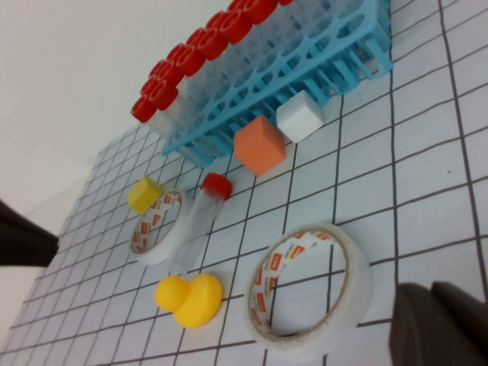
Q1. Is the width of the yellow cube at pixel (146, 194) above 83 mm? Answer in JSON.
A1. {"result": false}

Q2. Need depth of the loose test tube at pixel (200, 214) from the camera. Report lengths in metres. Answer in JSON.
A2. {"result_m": 0.467}

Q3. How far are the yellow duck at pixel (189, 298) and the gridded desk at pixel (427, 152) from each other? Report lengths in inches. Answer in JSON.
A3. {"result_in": 8.2}

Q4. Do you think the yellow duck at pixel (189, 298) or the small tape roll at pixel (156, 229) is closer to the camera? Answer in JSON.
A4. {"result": "yellow duck"}

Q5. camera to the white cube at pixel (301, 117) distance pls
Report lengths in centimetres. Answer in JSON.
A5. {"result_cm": 40.7}

